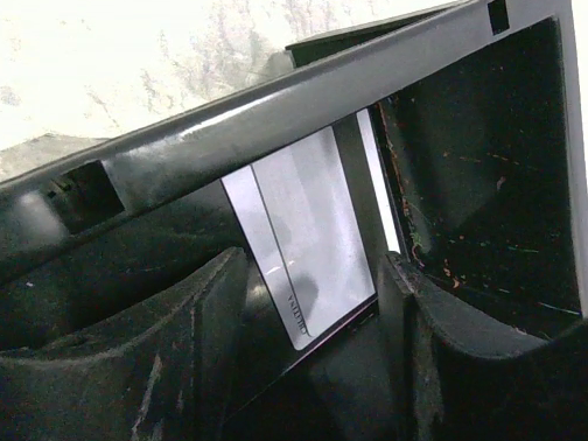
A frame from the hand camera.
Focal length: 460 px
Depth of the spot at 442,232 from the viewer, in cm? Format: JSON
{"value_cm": 18.1}
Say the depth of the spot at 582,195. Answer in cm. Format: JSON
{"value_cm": 13.0}
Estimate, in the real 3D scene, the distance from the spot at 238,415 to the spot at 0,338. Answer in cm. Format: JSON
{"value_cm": 8.0}
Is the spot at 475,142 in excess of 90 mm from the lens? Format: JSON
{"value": true}
